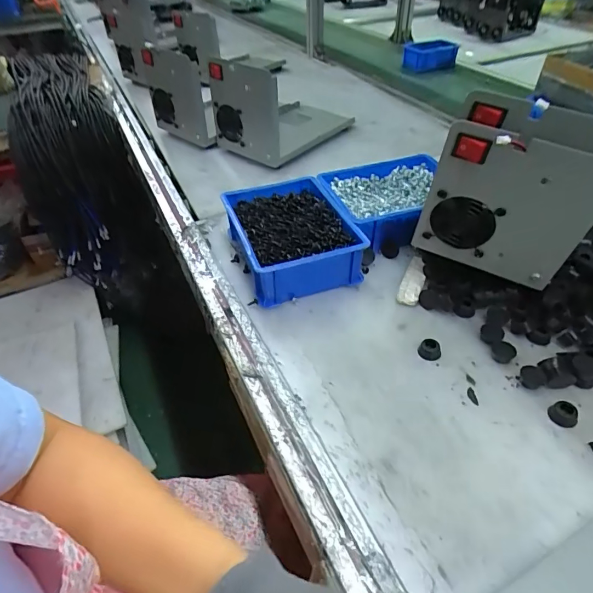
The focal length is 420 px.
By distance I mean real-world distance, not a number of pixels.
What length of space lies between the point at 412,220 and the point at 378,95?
2.141ft

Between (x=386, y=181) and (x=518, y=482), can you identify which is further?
(x=386, y=181)

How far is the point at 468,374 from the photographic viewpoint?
1.457 ft

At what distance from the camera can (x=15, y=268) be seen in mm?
1241

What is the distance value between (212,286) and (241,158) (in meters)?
0.354

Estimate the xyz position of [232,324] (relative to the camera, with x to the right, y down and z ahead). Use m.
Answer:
(-0.076, 0.033, 0.502)

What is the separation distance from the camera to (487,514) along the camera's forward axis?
13.43 inches

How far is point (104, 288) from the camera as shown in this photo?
1215mm

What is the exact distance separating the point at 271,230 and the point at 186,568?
39.4cm

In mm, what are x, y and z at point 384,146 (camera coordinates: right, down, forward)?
(193, -329, 923)

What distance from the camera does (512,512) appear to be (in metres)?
0.340

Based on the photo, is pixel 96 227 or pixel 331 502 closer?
pixel 331 502

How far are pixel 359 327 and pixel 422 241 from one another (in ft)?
0.417

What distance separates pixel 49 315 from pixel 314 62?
3.349 feet

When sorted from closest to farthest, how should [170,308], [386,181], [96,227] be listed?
[386,181] < [96,227] < [170,308]

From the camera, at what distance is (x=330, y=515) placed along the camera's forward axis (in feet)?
1.127

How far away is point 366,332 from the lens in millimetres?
498

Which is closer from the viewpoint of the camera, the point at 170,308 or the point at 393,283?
the point at 393,283

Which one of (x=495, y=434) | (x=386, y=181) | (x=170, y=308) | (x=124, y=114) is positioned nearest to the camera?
(x=495, y=434)

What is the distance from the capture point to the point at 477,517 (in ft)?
1.118

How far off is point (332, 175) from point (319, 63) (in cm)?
74.4

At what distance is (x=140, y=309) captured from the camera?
1383 mm

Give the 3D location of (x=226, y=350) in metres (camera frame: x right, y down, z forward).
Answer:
(-0.079, 0.061, 0.474)
